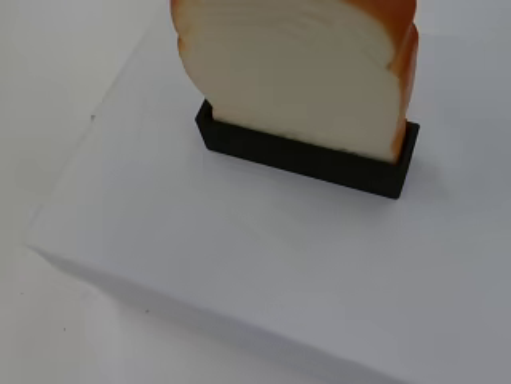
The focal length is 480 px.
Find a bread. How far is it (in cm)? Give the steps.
Pixel: (301, 68)
Edges: (192, 81), (412, 81)
Size in the image = 412 - 192 = 220 px
Actual size ~ 10.7 cm
Depth = focal length * actual size / size in the image = 480 * 10.7 / 220 = 23.3 cm
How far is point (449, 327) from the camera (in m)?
0.242
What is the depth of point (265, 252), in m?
0.270
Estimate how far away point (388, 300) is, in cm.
25.1
